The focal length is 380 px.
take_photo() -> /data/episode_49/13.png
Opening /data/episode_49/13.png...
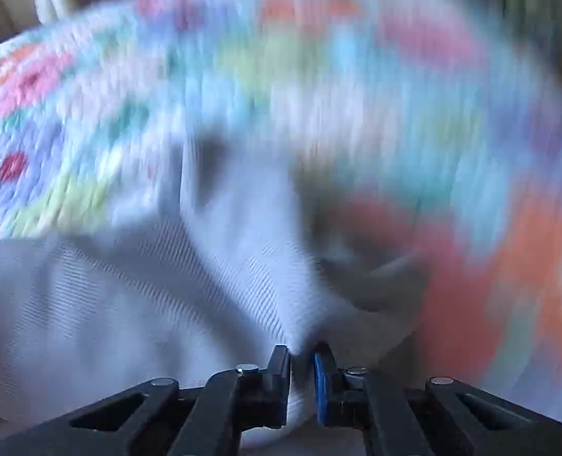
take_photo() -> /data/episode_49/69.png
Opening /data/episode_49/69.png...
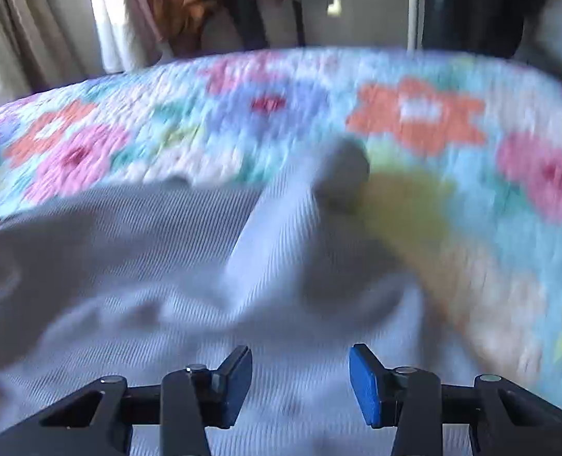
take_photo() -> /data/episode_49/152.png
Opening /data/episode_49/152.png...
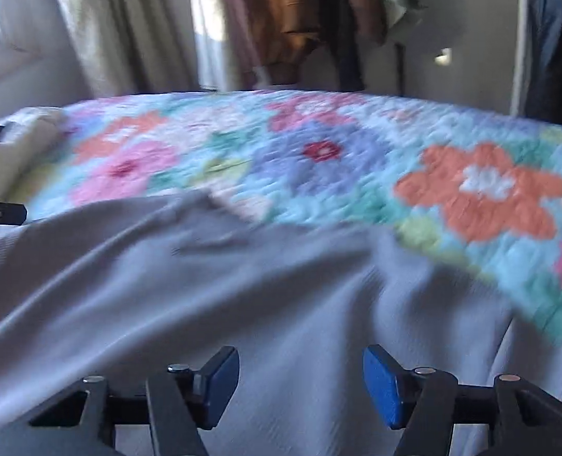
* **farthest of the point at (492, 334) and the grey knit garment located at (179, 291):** the grey knit garment located at (179, 291)
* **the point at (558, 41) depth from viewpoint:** 517 mm
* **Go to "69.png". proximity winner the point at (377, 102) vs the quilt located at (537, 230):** the quilt located at (537, 230)
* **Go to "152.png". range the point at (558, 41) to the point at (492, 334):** 643 mm
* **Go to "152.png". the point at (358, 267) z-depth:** 281 mm
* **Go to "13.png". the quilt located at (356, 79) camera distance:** 389 mm
